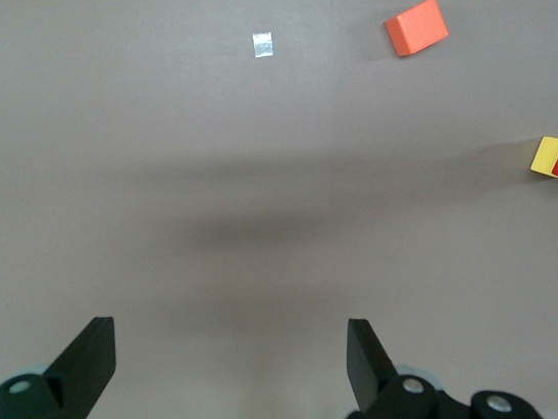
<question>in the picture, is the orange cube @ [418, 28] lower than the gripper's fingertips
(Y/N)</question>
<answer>N</answer>
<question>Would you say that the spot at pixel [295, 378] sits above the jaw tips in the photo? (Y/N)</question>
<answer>N</answer>
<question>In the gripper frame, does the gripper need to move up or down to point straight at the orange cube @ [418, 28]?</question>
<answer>up</answer>
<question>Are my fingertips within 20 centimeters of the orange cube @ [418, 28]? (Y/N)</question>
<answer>N</answer>
